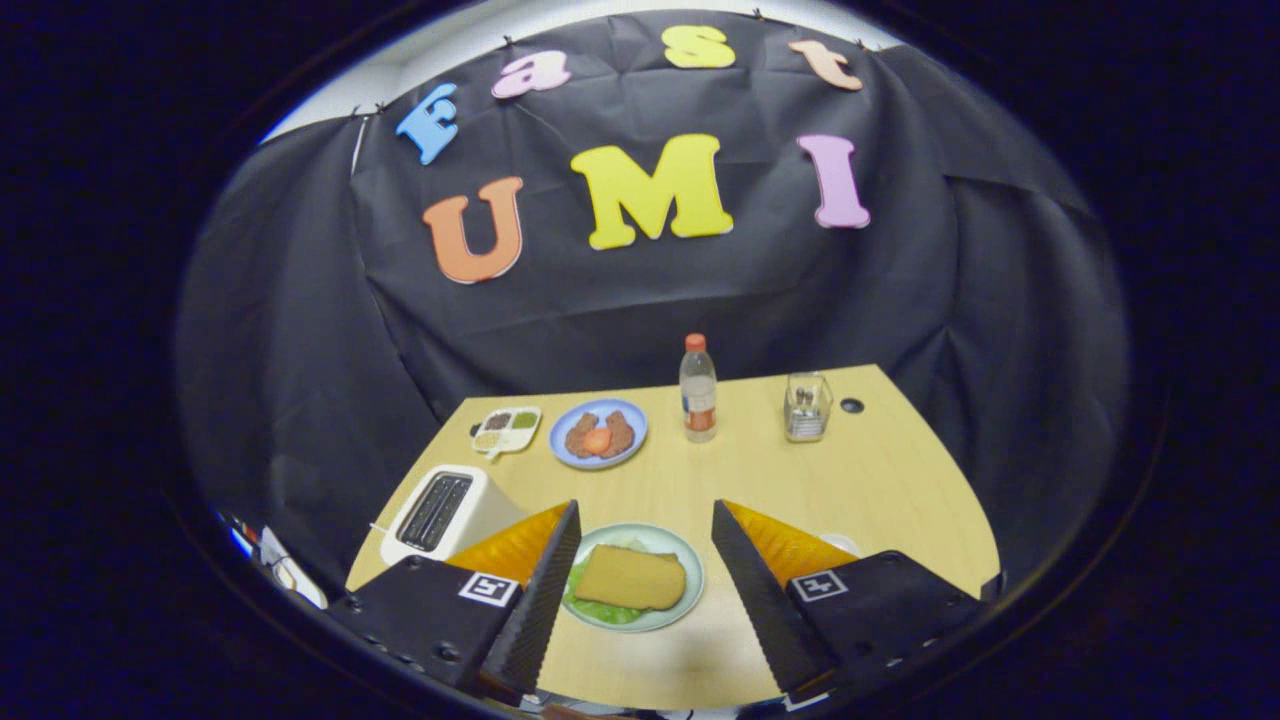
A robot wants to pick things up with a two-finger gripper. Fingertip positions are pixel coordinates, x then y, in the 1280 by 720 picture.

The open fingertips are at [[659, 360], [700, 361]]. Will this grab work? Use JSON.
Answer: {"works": false, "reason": "slips"}

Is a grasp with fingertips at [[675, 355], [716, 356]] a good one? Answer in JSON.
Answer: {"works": true}

